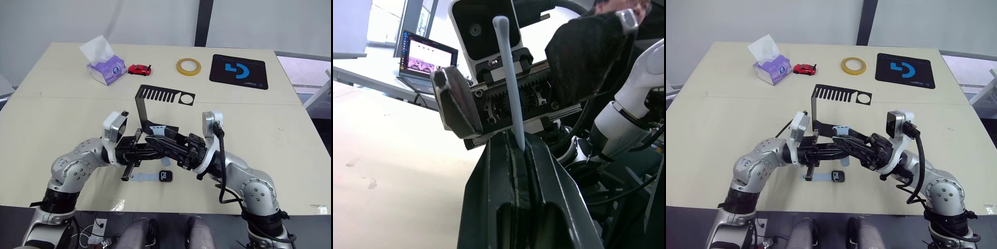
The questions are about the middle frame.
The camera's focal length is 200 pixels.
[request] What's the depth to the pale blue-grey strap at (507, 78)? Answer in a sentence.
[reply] From where the picture was taken, the pale blue-grey strap at (507, 78) is about 7.3 cm away.
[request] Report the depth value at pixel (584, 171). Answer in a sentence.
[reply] The camera's distance to pixel (584, 171) comes out to 29.9 cm.
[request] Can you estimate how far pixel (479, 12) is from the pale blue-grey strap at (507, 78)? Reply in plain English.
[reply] Straight-line distance, the pale blue-grey strap at (507, 78) to pixel (479, 12): 9.1 cm.
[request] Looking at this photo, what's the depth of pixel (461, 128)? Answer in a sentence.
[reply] Looking through the camera, pixel (461, 128) is about 8.1 cm away.
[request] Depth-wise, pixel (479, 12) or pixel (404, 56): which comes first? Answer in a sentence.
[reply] Comparing pixel (479, 12) and pixel (404, 56), the smaller distance from the camera belongs to pixel (479, 12).
